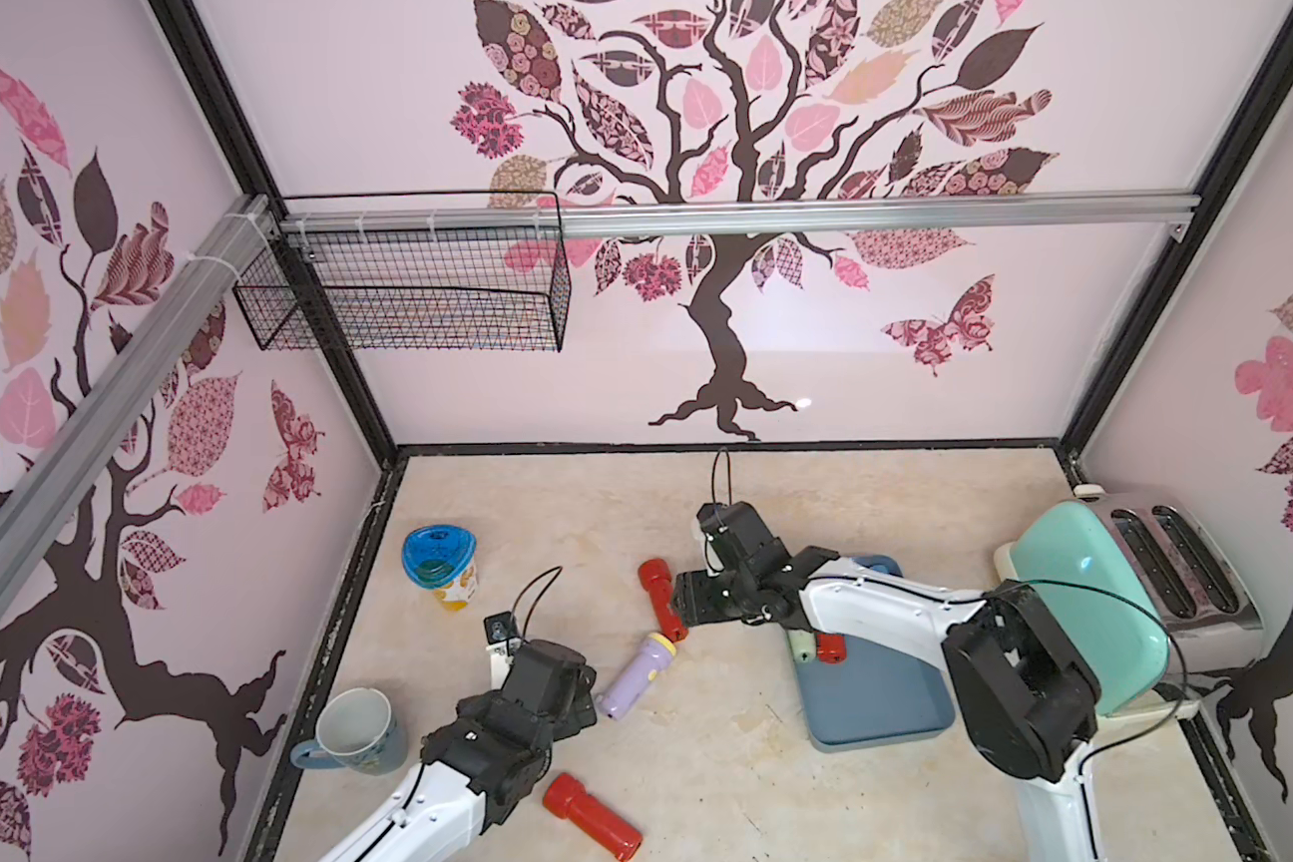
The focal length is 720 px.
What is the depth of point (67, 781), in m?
0.65
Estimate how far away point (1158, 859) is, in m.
0.82
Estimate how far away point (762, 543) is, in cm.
77.3
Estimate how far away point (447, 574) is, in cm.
95.2
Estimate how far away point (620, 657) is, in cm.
97.7
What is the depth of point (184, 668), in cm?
78.4
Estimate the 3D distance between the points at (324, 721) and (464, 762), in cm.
34.5
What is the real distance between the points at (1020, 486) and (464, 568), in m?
0.88
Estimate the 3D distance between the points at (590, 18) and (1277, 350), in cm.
86.8
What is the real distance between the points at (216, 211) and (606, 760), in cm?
80.6
